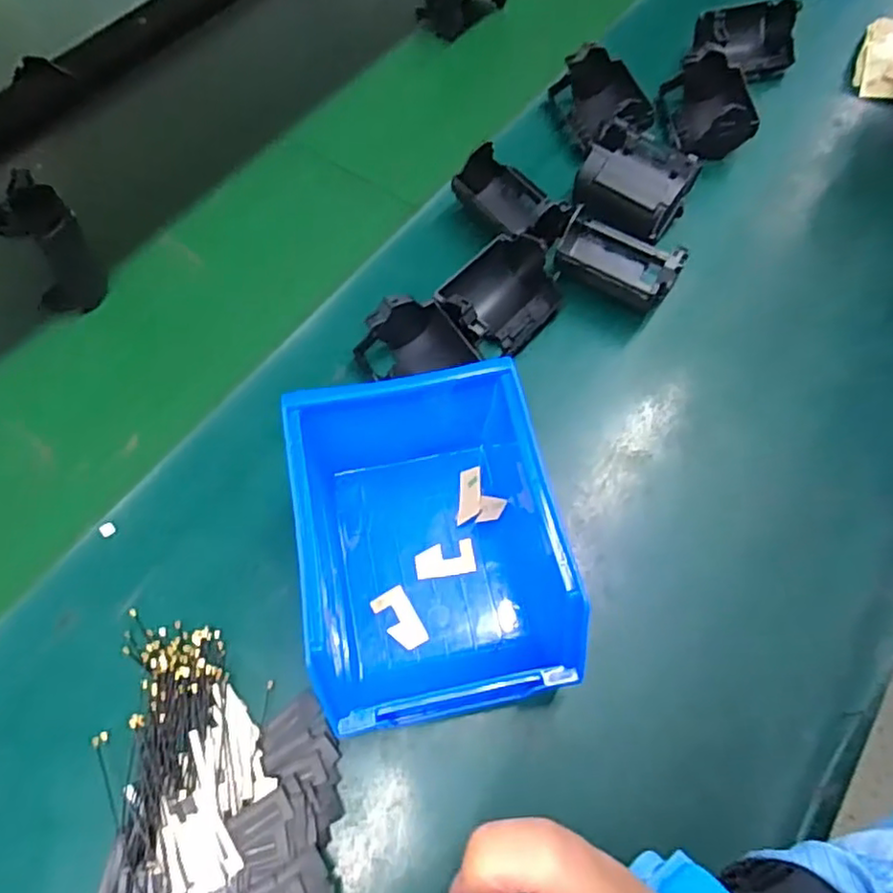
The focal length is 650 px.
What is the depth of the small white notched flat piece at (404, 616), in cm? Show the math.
Edge pixels: (383, 593), (415, 648)
True size ≈ 3.1 cm
Size in the image = √((415 − 383)² + (648 − 593)²) = 64 px
Depth = focal length × true size ÷ size in the image = 650 × 3.1 ÷ 64 = 31.5 cm
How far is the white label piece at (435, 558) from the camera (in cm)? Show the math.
Edge pixels: (415, 566), (474, 555)
True size ≈ 3.0 cm
Size in the image = √((474 − 415)² + (566 − 555)²) = 60 px
Depth = focal length × true size ÷ size in the image = 650 × 3.0 ÷ 60 = 32.5 cm
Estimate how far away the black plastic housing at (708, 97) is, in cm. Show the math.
Edge pixels: (684, 61), (743, 144)
True size ≈ 7.2 cm
Size in the image = √((743 − 684)² + (144 − 61)²) = 102 px
Depth = focal length × true size ÷ size in the image = 650 × 7.2 ÷ 102 = 45.9 cm
